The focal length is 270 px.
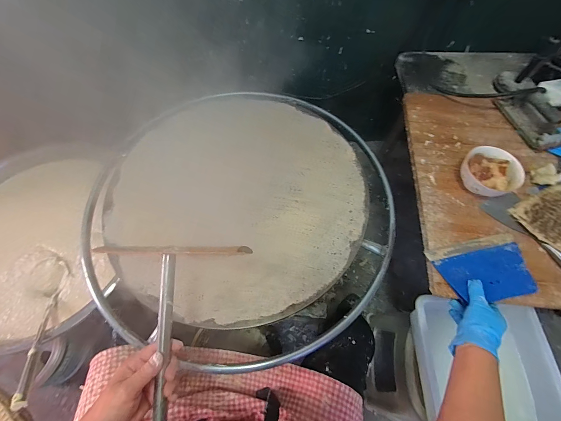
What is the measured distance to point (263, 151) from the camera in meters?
0.653

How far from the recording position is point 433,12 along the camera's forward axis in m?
0.782

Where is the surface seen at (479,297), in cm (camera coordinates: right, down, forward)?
(36.1, 15.8, 49.3)

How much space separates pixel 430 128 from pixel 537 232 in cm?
33.4

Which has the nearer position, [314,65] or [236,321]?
[236,321]

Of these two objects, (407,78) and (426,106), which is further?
(407,78)

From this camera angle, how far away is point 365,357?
0.554m

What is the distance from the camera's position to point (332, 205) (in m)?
0.596

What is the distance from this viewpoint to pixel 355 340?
56.3cm

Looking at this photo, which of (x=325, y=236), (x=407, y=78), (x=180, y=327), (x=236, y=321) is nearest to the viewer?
(x=236, y=321)

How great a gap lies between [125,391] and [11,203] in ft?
2.822

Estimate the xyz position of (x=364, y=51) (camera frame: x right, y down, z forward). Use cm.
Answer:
(29.5, -55.7, 95.1)

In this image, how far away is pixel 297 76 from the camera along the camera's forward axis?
1055 millimetres

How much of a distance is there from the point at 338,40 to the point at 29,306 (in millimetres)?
1224

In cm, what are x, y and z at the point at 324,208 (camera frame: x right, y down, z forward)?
(9.6, -0.4, 59.2)

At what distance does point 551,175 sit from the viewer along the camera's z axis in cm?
63.0

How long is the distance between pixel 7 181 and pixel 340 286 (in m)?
1.189

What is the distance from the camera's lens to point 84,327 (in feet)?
3.146

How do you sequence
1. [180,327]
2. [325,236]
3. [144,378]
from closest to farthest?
[144,378] → [325,236] → [180,327]

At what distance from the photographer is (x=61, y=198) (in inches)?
34.37

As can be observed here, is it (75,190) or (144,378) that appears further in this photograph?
(75,190)

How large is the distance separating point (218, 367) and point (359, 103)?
1049 millimetres

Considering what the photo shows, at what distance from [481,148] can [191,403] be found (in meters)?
0.809
